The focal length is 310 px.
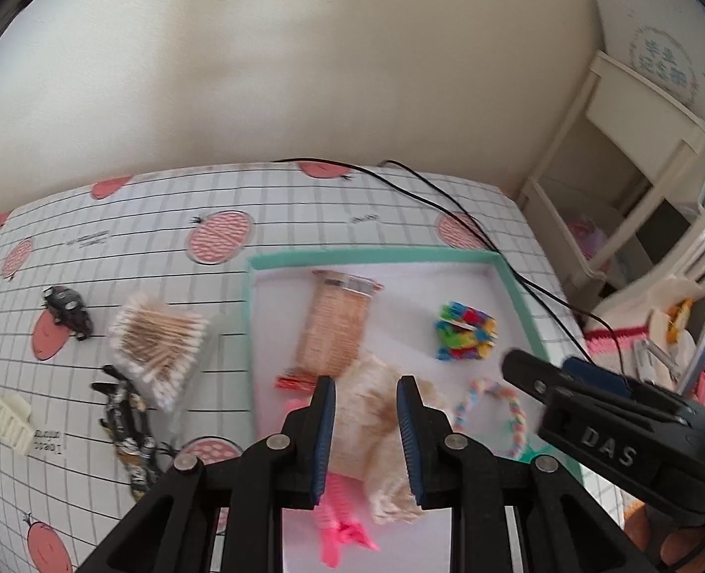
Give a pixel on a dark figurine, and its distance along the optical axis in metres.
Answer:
(130, 433), 0.133 metres

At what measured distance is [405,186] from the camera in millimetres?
351

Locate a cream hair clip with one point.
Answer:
(11,420)

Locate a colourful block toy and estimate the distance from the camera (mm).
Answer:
(464, 331), 213 mm

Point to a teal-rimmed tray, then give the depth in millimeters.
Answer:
[365, 256], 244 millimeters

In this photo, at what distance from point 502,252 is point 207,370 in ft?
1.04

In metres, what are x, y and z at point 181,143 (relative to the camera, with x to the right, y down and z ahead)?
(-0.245, -0.208, 0.352)

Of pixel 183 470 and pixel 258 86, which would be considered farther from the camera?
pixel 258 86

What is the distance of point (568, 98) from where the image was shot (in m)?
0.32

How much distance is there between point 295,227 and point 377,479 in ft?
0.74

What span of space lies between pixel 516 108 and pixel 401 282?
349 millimetres

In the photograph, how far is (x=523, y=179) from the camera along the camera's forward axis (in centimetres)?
46.2

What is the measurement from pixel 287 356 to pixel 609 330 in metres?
0.35

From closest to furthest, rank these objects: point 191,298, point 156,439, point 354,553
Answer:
point 354,553
point 156,439
point 191,298

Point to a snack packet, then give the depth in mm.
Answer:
[338,331], 199 mm

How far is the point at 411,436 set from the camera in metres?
0.08

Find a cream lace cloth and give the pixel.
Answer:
[370, 408]

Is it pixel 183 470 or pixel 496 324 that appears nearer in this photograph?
pixel 183 470

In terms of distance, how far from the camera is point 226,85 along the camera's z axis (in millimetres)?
301

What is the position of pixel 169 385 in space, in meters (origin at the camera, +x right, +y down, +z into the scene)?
(-0.116, 0.060, 0.160)

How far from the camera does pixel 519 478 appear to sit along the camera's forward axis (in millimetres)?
59

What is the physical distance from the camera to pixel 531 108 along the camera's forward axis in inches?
13.71

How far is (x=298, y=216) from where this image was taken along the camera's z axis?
29.3 centimetres
